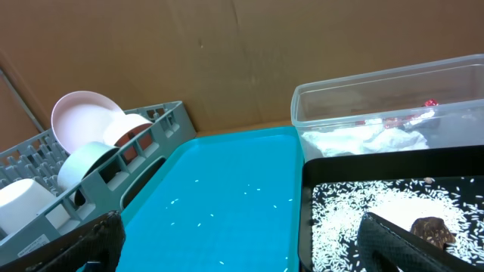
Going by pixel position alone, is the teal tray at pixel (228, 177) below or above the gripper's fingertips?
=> Above.
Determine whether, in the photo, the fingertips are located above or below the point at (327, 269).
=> Above.
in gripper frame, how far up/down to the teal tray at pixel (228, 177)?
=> Down by 0.189 m.
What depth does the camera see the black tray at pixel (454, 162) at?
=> 0.313 m.
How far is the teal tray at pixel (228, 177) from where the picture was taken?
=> 0.456 m.
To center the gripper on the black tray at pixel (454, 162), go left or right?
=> Right.
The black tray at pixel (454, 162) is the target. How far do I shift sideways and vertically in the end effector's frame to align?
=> Right by 0.275 m, down by 0.091 m.
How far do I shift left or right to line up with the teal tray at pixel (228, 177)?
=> Left by 0.024 m.
